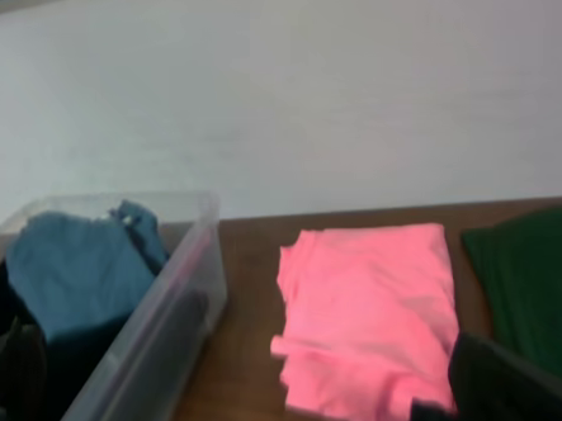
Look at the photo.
- Depth estimate for the spot at (435, 102), please. Use meters.
- 0.536 meters.
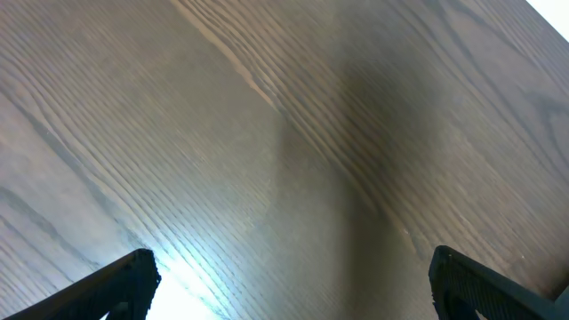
- Depth estimate for the spot at (346, 132), please. Use meters.
- 0.321 meters.
